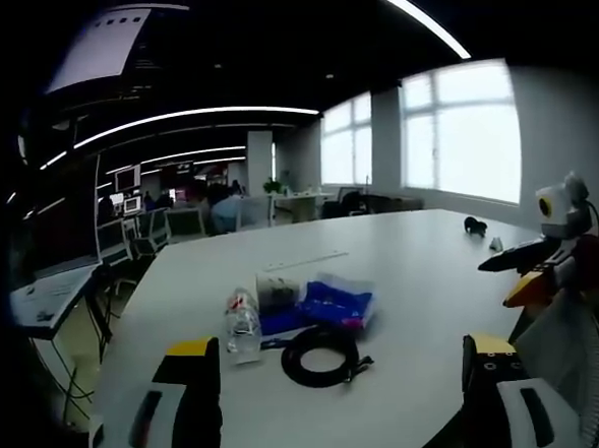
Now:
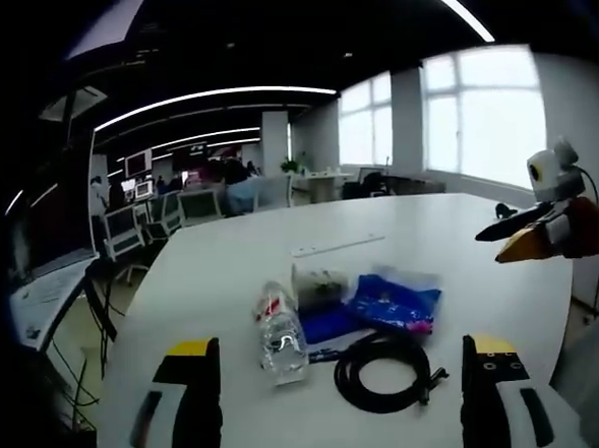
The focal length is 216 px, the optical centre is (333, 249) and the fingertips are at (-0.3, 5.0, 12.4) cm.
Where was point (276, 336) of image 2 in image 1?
[238, 326]
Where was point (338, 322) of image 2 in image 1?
[291, 319]
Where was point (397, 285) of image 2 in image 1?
[338, 290]
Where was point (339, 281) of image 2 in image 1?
[291, 287]
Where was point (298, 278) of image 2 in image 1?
[259, 284]
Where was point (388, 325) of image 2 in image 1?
[328, 321]
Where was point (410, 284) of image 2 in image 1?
[350, 290]
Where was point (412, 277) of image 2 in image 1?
[354, 284]
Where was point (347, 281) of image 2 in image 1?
[298, 287]
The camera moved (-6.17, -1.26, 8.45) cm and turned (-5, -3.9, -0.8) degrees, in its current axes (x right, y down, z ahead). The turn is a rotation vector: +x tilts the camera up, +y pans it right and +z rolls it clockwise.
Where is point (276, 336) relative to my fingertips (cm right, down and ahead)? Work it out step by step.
In image 1: (238, 326)
Lens distortion: too large to triangulate
Depth: about 23.5 cm
Right of the camera: about -6.8 cm
Down from the camera: about 10.3 cm
Offset = (right, down, depth) - fingertips = (-6.8, 10.3, 23.5) - (-0.3, 5.0, 12.4) = (-6.5, 5.3, 11.1) cm
Is that point where the fingertips would close? no
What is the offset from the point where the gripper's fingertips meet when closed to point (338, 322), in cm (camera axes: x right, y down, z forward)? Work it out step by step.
In image 1: (291, 319)
Lens distortion: too large to triangulate
Depth: about 30.5 cm
Right of the camera: about 0.6 cm
Down from the camera: about 10.8 cm
Offset = (right, down, depth) - fingertips = (0.6, 10.8, 30.5) - (-0.3, 5.0, 12.4) = (0.9, 5.8, 18.1) cm
Is that point where the fingertips would close? no
